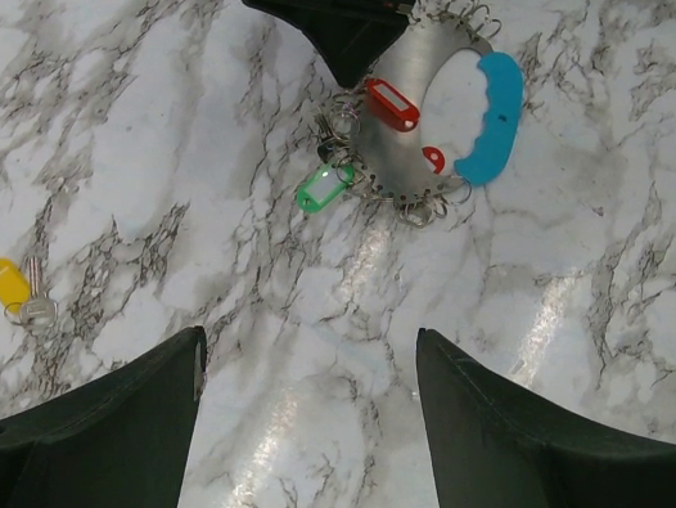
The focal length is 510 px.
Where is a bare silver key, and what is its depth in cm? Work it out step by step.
Location: (37, 313)
Edge pixels: (38, 257), (38, 329)
Apparent size = 329 - 257 = 72 px
Actual size ≈ 5.3 cm
Depth = focal length * actual size / apparent size = 510 * 5.3 / 72 = 37.5 cm
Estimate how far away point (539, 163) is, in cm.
37.4
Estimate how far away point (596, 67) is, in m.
0.391
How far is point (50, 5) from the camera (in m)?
0.423
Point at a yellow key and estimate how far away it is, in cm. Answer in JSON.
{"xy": [7, 281], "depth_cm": 36.6}
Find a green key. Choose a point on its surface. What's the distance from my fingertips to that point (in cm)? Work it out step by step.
Where the fingertips would meet: at (309, 341), depth ≈ 14.9 cm
Green key: at (325, 184), depth ≈ 37.6 cm
Ahead = object depth - fingertip depth = 37.6 - 14.9 = 22.7 cm
Right of the fingertips ≈ 0.2 cm
Down from the fingertips ≈ -8.8 cm
Total distance = sqrt(ahead^2 + right^2 + down^2) = sqrt(22.7^2 + 0.2^2 + (-8.8)^2) = 24.3 cm
